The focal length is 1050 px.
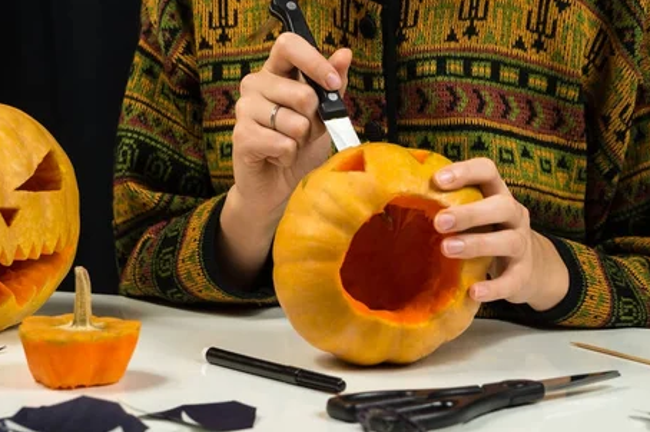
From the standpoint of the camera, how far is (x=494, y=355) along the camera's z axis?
3.27 feet

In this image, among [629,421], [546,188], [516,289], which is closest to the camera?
[629,421]

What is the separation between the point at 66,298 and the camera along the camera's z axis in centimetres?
130

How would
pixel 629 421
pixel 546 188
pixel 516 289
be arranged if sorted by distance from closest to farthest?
pixel 629 421
pixel 516 289
pixel 546 188

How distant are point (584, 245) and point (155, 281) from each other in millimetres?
536

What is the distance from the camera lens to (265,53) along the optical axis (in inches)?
53.9

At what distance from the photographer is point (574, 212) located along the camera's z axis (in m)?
1.34

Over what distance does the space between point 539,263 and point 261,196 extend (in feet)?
1.01

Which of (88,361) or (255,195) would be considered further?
(255,195)

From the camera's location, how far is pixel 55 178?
1.14 metres

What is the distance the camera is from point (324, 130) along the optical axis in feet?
3.50

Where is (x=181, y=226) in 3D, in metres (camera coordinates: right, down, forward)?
(-0.18, 0.01, 1.29)

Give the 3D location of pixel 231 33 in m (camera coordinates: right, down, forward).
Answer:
(-0.12, -0.24, 1.38)

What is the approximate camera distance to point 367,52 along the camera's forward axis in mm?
1329

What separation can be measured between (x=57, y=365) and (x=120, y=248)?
0.61m

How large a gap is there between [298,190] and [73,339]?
0.78ft

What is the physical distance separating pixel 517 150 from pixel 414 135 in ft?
0.43

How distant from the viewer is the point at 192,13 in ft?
4.65

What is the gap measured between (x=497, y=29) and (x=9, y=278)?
0.66 meters

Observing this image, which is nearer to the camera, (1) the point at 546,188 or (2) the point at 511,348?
(2) the point at 511,348

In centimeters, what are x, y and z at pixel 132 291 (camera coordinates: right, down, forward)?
(-25, 10, 134)

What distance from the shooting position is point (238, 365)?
0.90 metres
